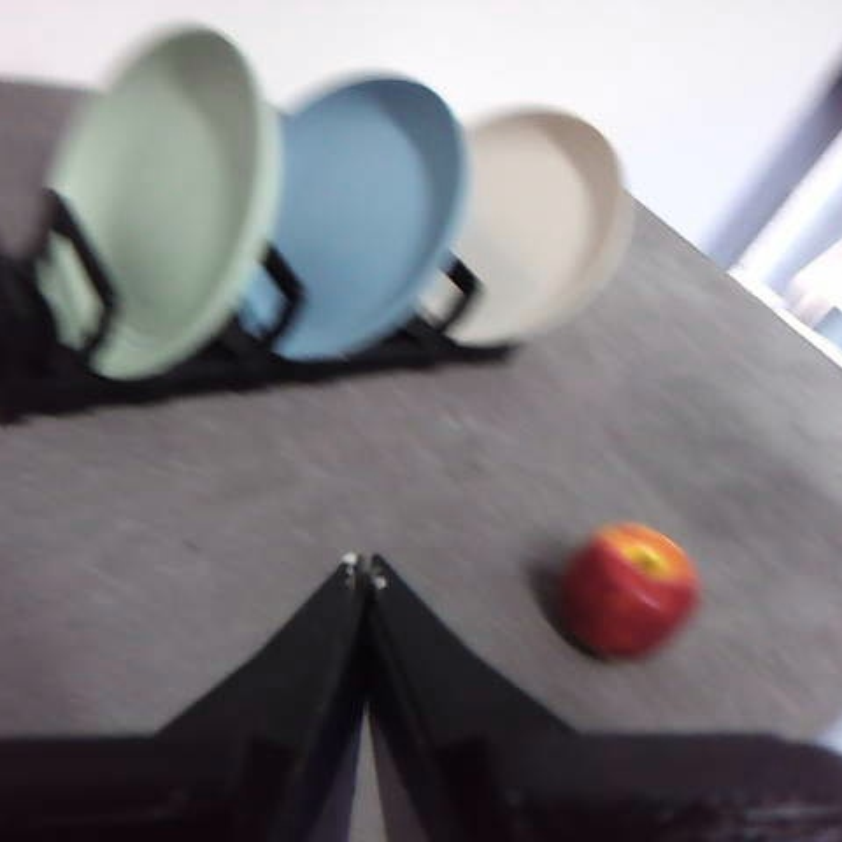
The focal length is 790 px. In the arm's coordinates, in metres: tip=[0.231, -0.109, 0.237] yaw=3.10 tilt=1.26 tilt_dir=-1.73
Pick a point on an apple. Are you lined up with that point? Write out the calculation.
Apple: pixel (627, 588)
Spot straight below the gripper: below the image
Offset right in the image ≈ 0.206 m
Offset up in the image ≈ 0.182 m
Image right, in the arm's axes = (cos(yaw), sin(yaw)) = (cos(3.10), sin(3.10)) = (-0.999, 0.042)
Image up, in the arm's axes = (-sin(yaw), cos(yaw)) = (-0.042, -0.999)
Move = offset right × image right + offset up × image up = 0.206 × (-0.999, 0.042) + 0.182 × (-0.042, -0.999) = (-0.213, -0.173) m
Goal = tip + move = (0.231, -0.109) + (-0.213, -0.173) = (0.018, -0.282) m
Distance to move = √((-0.213)² + (-0.173)²) = 0.274 m
Lined up (within 0.02 m)? 0.274 ≥ 0.02, so no
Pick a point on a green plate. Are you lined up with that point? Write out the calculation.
Green plate: pixel (162, 192)
Spot straight below the gripper: below the image
Offset right in the image ≈ -0.081 m
Offset up in the image ≈ 0.367 m
Image right, in the arm's axes = (cos(yaw), sin(yaw)) = (cos(3.10), sin(3.10)) = (-0.999, 0.042)
Image up, in the arm's axes = (-sin(yaw), cos(yaw)) = (-0.042, -0.999)
Move = offset right × image right + offset up × image up = -0.081 × (-0.999, 0.042) + 0.367 × (-0.042, -0.999) = (0.066, -0.370) m
Goal = tip + move = (0.231, -0.109) + (0.066, -0.370) = (0.297, -0.479) m
Distance to move = √(0.066² + (-0.370)²) = 0.376 m
Lined up (within 0.02 m)? 0.376 ≥ 0.02, so no
